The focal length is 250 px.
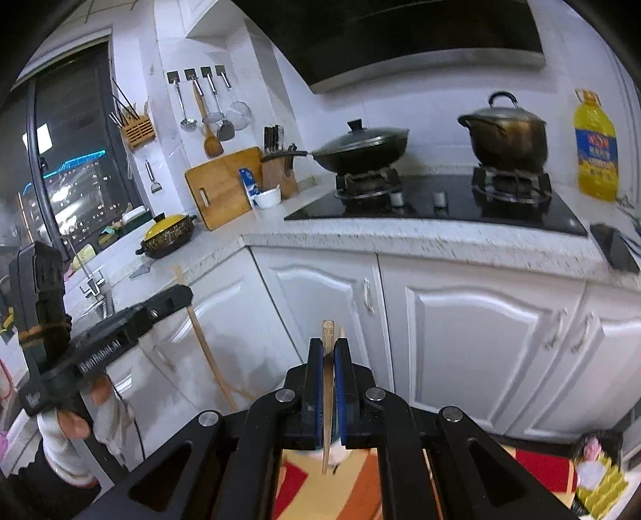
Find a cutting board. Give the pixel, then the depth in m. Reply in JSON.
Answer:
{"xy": [220, 187], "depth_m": 0.917}

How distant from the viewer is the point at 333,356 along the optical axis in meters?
0.12

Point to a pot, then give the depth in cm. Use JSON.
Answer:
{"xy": [506, 133], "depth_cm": 34.3}

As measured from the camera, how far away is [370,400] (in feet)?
0.26

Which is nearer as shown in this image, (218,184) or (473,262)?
(473,262)

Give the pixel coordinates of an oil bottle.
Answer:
[594,152]

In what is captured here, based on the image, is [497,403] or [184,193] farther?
[184,193]

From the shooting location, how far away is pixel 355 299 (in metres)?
0.62

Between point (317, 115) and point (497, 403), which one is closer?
point (497, 403)

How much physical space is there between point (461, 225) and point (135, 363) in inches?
33.48

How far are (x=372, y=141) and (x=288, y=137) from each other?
58.1 cm

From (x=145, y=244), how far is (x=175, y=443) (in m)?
1.01

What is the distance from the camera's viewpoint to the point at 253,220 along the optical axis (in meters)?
0.84

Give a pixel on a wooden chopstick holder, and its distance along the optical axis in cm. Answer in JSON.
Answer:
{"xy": [138, 130], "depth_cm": 70.9}

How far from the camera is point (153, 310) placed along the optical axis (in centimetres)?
15.2

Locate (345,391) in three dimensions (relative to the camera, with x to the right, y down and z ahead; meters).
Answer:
(0.008, 0.039, 0.084)

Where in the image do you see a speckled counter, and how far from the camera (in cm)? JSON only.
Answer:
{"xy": [400, 239], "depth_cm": 42.5}

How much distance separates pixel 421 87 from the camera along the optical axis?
2.063 ft

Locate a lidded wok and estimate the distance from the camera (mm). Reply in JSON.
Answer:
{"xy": [360, 150], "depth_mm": 587}

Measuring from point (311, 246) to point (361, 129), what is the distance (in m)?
0.44

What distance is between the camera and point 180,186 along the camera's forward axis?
3.132 ft

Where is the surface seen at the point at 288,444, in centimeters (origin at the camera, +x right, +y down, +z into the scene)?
(-1.1, 5.2, 6.8)

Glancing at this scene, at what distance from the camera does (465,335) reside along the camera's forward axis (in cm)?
47.8
